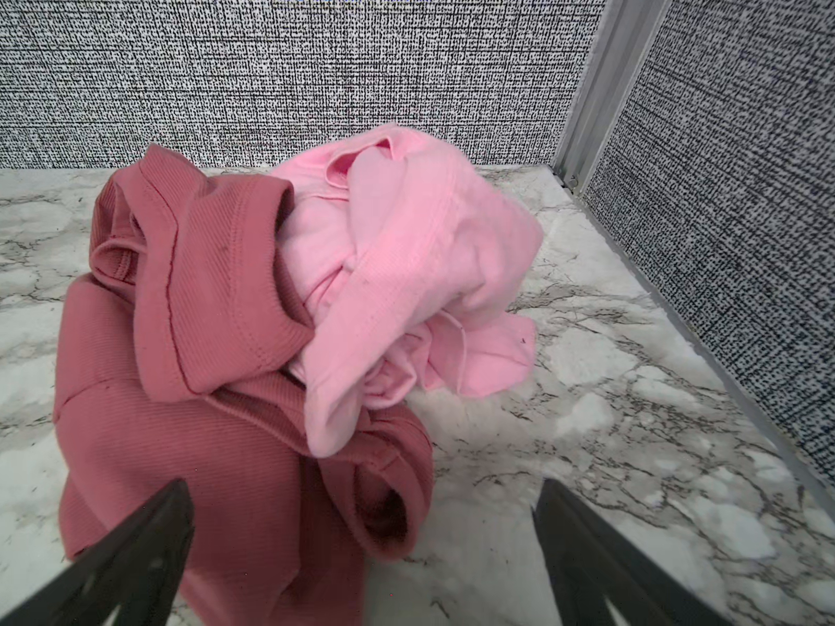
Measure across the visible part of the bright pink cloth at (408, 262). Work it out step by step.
Actual size ≈ 13.9 cm
Edges: (378, 127), (436, 386)
Apparent size = sqrt((436 - 378)^2 + (386 - 127)^2) = 265 px
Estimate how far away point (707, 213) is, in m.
0.29
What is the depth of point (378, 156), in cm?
16.0
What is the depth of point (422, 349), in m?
0.20
